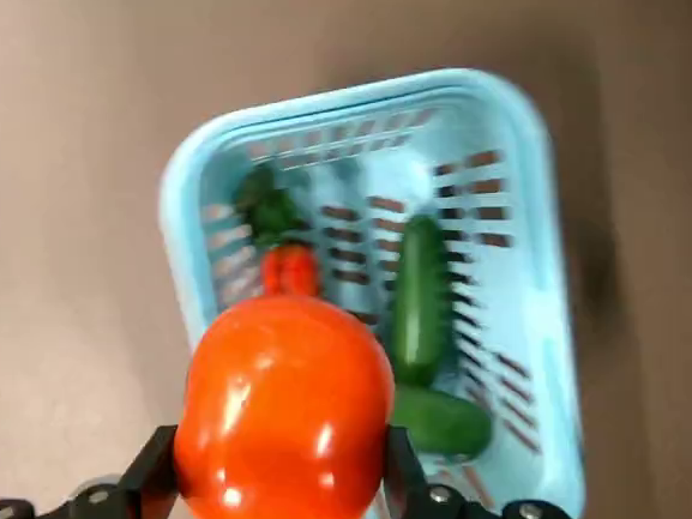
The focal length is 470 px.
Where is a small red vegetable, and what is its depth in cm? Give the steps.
Location: (288, 266)
Endpoints: (262, 271), (317, 271)
Apparent size = 317 − 262 = 55 px
Actual size ≈ 4.3 cm
Depth = focal length × actual size / apparent size = 470 × 4.3 / 55 = 36.7 cm
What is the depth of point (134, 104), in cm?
37.5
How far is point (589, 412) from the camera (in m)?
0.422
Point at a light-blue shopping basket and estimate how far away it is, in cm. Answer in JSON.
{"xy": [182, 192], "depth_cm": 23.7}
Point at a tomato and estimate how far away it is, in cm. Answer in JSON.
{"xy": [284, 420], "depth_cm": 13.1}
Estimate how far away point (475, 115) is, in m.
0.257
